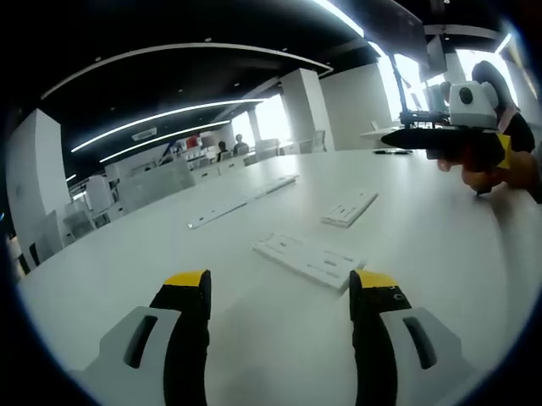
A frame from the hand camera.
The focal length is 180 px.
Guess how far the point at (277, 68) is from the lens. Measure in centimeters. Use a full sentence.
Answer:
The distance from the camera to the point at (277, 68) is 360.5 cm.
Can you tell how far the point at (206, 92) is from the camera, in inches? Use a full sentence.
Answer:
The point at (206, 92) lies at roughly 146.5 in from the camera.
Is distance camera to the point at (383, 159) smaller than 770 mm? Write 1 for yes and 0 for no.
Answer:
1
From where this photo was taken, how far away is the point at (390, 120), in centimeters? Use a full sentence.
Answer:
From the viewpoint of this photo, the point at (390, 120) is 338.6 cm away.
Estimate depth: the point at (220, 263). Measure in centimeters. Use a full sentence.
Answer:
The camera is separated from the point at (220, 263) by 20.9 cm.
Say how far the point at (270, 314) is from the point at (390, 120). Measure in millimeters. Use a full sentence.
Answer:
Measured in 3D, the distance from the point at (270, 314) to the point at (390, 120) is 4670 mm.
